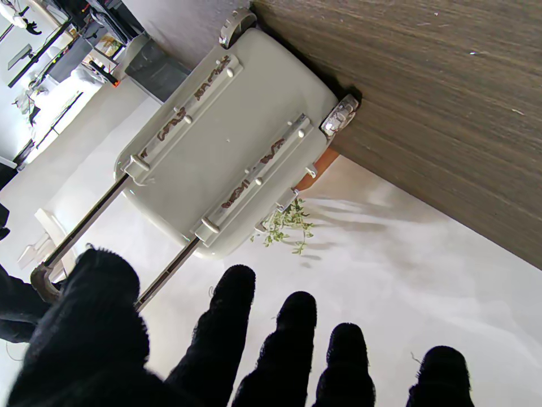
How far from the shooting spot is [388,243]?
17.45 inches

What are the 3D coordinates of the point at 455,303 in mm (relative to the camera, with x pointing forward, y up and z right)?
(382, -125, 231)

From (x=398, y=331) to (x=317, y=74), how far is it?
339mm

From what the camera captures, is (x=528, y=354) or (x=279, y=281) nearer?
(x=528, y=354)

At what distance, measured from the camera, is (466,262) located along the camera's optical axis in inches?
15.60

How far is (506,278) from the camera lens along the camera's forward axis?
0.372m

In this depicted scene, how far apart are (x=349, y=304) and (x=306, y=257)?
0.096m

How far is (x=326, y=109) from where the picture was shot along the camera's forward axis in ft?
1.175

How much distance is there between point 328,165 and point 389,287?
0.725 feet

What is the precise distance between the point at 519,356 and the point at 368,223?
0.759ft

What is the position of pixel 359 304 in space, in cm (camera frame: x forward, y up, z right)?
(42.4, -14.0, 12.3)

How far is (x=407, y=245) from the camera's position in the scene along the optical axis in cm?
43.2

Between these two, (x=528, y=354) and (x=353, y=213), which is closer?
(x=528, y=354)

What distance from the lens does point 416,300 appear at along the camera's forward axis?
400 mm

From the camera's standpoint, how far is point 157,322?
0.541 meters

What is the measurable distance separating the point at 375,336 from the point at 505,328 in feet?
0.479

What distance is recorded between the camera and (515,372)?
13.07 inches

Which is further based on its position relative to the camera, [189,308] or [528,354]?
[189,308]

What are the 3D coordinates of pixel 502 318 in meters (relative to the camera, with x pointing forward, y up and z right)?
(0.357, -0.135, 0.271)

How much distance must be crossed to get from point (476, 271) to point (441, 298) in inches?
2.14

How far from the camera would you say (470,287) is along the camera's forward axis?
1.256 ft
